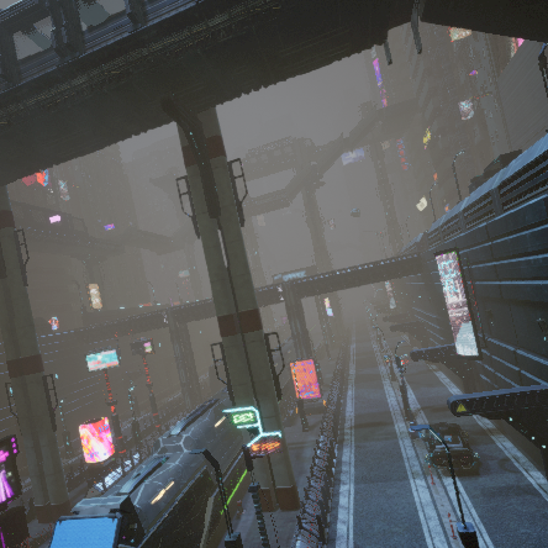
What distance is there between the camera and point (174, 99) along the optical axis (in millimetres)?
17365

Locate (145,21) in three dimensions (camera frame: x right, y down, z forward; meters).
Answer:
(-4.90, -9.37, 15.08)

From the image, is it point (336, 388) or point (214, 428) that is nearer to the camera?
point (214, 428)

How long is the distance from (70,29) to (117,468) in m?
26.9

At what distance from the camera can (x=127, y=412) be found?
163 ft

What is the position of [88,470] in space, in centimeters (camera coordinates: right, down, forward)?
(-1374, 1456, 2709)

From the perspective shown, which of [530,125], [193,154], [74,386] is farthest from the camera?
[74,386]

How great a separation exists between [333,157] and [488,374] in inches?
2317

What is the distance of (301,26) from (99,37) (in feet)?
25.5

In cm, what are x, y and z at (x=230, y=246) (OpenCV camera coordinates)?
(-231, -134, 2008)

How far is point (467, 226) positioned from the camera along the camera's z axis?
24102 millimetres

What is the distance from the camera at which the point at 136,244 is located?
72.9 metres

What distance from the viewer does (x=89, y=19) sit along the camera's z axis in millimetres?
18256

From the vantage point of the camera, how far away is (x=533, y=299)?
52.2 feet

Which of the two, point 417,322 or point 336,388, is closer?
point 336,388

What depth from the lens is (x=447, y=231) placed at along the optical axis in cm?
2865

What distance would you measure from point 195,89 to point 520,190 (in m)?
13.8

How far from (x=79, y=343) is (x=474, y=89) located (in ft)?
191

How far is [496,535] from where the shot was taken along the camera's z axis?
15.1m

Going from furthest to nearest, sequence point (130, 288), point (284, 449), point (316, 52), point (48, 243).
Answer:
point (130, 288), point (48, 243), point (284, 449), point (316, 52)

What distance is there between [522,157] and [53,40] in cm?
1870

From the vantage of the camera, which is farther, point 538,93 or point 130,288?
point 130,288

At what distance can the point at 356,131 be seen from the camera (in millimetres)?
73954
